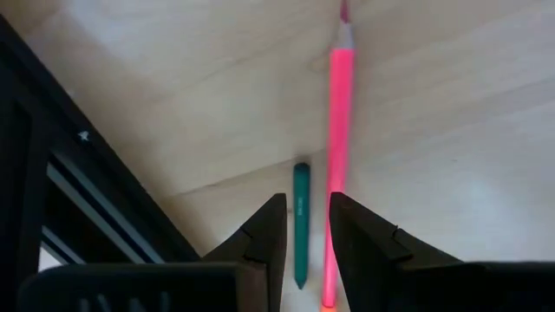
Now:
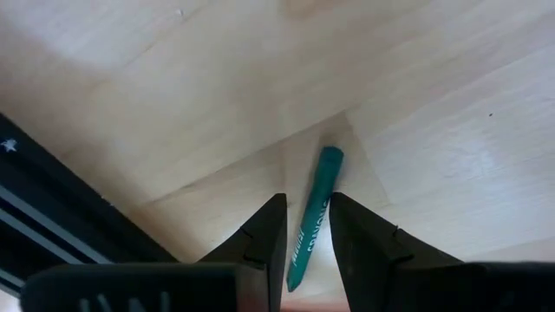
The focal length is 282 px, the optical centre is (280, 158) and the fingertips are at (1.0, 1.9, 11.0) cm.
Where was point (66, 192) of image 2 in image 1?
[116, 178]
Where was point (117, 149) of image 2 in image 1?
[161, 149]
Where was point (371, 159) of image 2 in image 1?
[360, 179]
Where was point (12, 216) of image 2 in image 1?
[79, 193]
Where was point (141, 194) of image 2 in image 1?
[173, 187]
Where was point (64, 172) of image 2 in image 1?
[117, 162]
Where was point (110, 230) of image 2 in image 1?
[143, 213]
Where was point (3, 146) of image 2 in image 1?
[80, 135]
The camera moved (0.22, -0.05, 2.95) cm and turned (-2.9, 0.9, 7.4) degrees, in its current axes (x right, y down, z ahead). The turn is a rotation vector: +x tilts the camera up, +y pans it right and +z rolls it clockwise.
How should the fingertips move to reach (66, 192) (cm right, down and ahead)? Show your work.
Same point in image 1: (116, 178)
Lens distortion: small
Without the rotation = (116, 178) rotated by (2.9, -0.9, -7.4) degrees = (114, 185)
Shift in x = 114 - 66 = 48 px
Pixels from centre = 114 - 280 = -166 px
Depth = (focal length * move right - pixels from centre * move ahead) / shift = (282 * 0.22 - (-166) * 2.95) / 48 = (62.04 - (-489.7)) / 48 = 551.74 / 48 = 11.5 cm
Right of the camera = (x - centre x) * depth / focal length = (66 - 280) * 11.5 / 282 = -8.7 cm
Down from the camera = (y - centre y) * depth / focal length = (192 - 158) * 11.5 / 282 = 1.4 cm
From the fingertips = (right, down, depth) - fingertips = (-8.7, 1.4, 11.5) - (1.0, 1.9, 11.0) = (-9.7, -0.5, 0.5) cm
Between the fingers? no
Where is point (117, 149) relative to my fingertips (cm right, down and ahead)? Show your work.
Same point in image 1: (161, 149)
Lens distortion: small
Without the rotation = (161, 149) rotated by (2.9, -0.9, -7.4) degrees = (154, 150)
Shift in x = 154 - 117 = 37 px
Pixels from centre = 154 - 280 = -126 px
Depth = (focal length * move right - pixels from centre * move ahead) / shift = (282 * 0.22 - (-126) * 2.95) / 37 = (62.04 - (-371.7)) / 37 = 433.74 / 37 = 11.7 cm
Right of the camera = (x - centre x) * depth / focal length = (117 - 280) * 11.7 / 282 = -6.8 cm
Down from the camera = (y - centre y) * depth / focal length = (149 - 158) * 11.7 / 282 = -0.4 cm
From the fingertips = (right, down, depth) - fingertips = (-6.8, -0.4, 11.7) - (1.0, 1.9, 11.0) = (-7.8, -2.3, 0.7) cm
Between the fingers? no
